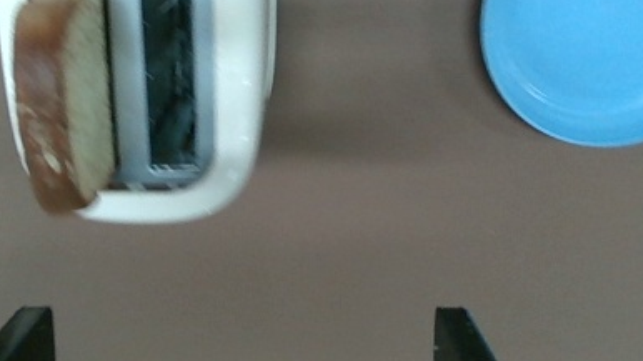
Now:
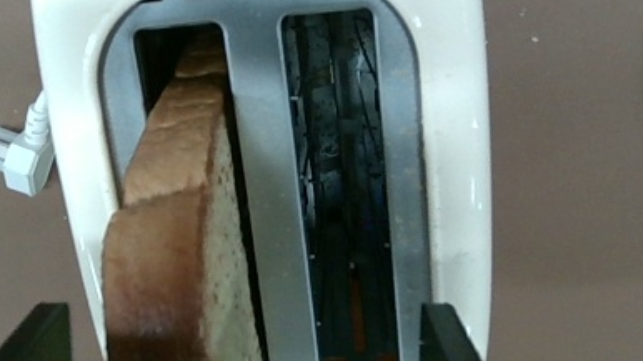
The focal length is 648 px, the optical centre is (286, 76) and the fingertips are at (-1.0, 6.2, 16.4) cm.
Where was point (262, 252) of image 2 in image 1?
[116, 64]
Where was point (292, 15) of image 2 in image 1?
out of view
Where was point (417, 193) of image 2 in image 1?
[209, 31]
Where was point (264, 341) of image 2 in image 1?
[115, 121]
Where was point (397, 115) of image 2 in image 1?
out of view
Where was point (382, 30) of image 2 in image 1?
out of view
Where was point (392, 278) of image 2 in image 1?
[194, 87]
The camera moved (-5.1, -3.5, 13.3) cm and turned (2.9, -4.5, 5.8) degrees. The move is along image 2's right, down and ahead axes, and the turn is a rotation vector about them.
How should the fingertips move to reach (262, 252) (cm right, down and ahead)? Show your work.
Match in image 1: (116, 64)
Lens distortion: small
Without the rotation = (116, 64) rotated by (-2.9, 4.5, -5.8) degrees = (171, 111)
Disparity in y = 111 − 252 = -141 px
Pixels from centre = 111 − 76 = 35 px
Depth = (focal length × move down − pixels from centre × move ahead) ÷ disparity = (648 × (-3.5) − 35 × 13.3) ÷ (-141) = (-2268 − 465.5) ÷ (-141) = -2733.5 ÷ (-141) = 19.4 cm
Right of the camera = (x − centre x) × depth ÷ focal length = (262 − 286) × 19.4 ÷ 648 = -0.7 cm
Down from the camera = (y − centre y) × depth ÷ focal length = (252 − 76) × 19.4 ÷ 648 = 5.3 cm
Offset = (right, down, depth) − fingertips = (-0.7, 5.3, 19.4) − (-1.0, 6.2, 16.4) = (0.3, -0.9, 3.0) cm
Would closing now pinch that exact spot? no
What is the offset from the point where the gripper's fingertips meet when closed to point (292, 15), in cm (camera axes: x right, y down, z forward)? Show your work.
Match in image 1: out of view, so can't triangulate
Estimated depth ≈ 17.9 cm
Right of the camera = (x − centre x) × depth ÷ focal length = (292 − 286) × 17.9 ÷ 648 = 0.2 cm
Down from the camera = (y − centre y) × depth ÷ focal length = (15 − 76) × 17.9 ÷ 648 = -1.7 cm
Offset = (right, down, depth) − fingertips = (0.2, -1.7, 17.9) − (-1.0, 6.2, 16.4) = (1.2, -7.9, 1.5) cm
Would closing now pinch that exact spot? no
